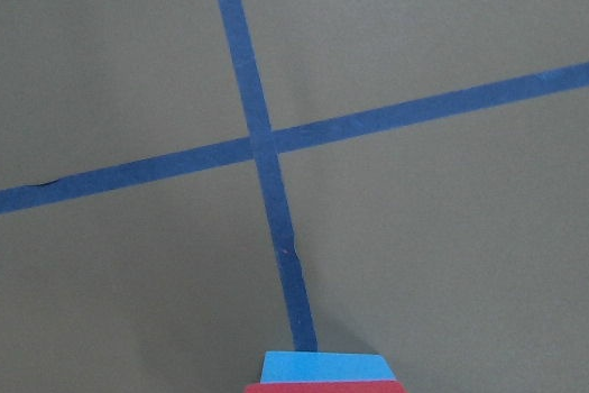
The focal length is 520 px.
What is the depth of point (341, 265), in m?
0.225
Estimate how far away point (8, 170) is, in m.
0.228
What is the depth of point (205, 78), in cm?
22.7
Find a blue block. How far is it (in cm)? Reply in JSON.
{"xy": [285, 367], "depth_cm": 20.4}
